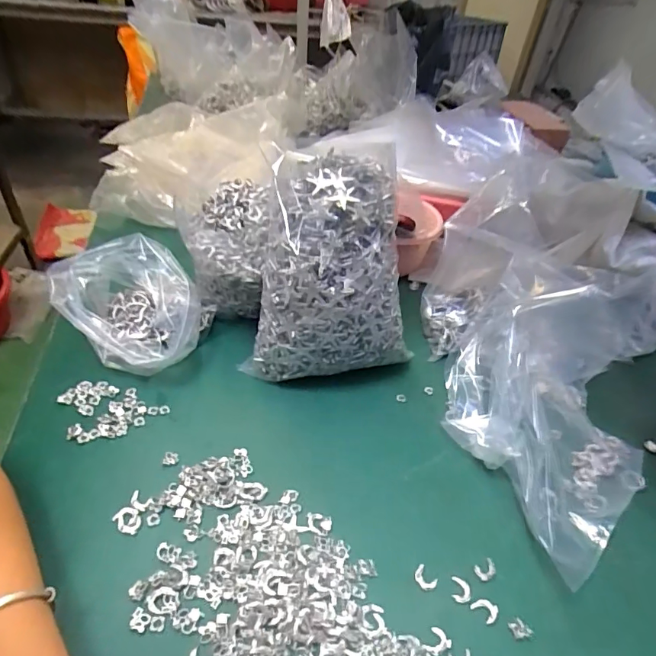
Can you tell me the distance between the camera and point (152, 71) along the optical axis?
1.337 m

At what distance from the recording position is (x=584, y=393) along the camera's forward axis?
0.547 m

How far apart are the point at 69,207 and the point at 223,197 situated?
1.879 meters

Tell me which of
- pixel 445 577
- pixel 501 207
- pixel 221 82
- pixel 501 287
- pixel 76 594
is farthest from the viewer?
pixel 221 82

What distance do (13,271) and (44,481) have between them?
1620 millimetres

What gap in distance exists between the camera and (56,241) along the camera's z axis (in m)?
1.957

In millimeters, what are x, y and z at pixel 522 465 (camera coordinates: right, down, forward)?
(178, 126, 427)

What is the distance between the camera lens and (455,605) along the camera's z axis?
0.362 m

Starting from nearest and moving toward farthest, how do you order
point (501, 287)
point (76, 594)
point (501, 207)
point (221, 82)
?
point (76, 594) < point (501, 207) < point (501, 287) < point (221, 82)

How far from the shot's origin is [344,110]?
3.419 ft

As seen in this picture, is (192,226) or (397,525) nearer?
(397,525)

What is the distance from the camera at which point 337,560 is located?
37.5 centimetres

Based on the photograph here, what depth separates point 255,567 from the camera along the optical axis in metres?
0.365

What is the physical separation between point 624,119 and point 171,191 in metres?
0.686

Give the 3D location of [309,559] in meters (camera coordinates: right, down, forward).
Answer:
(-0.015, 0.185, 0.372)

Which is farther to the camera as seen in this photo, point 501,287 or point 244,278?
point 501,287

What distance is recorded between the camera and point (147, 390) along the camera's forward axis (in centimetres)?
50.8

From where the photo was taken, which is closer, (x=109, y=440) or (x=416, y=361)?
(x=109, y=440)

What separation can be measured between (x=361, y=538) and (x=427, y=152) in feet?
2.113

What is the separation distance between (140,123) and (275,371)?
0.827 metres

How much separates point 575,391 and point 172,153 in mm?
659

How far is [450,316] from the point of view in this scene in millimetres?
583

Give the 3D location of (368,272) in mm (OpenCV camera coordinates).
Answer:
(38, -52, 440)
